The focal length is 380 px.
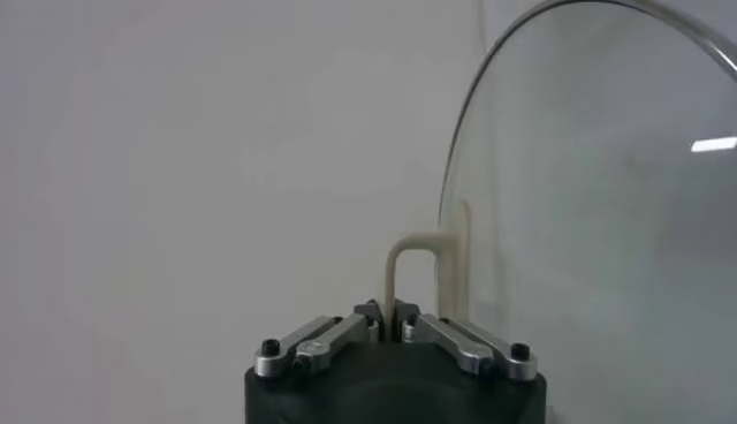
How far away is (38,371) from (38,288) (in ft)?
0.44

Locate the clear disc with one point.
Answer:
(600,206)

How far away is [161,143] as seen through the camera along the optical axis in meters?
0.54

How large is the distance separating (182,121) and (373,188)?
0.948ft

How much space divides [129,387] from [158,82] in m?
0.47

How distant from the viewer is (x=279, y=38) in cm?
52.0

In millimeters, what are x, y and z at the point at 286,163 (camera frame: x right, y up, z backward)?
(-119, 72, -539)

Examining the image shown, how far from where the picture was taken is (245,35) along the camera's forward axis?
1.710 ft

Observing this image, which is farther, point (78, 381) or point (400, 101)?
point (78, 381)

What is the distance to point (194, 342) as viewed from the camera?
0.57 metres

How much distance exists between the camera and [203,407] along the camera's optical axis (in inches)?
22.95

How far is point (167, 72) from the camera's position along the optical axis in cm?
53.1

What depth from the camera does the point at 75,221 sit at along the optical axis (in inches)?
22.05

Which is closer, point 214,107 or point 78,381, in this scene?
point 214,107

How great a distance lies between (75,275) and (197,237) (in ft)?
0.67

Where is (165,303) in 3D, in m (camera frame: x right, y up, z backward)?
(-0.309, -0.135, -0.567)

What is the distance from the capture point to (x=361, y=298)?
21.80 inches

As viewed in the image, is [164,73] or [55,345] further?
[55,345]
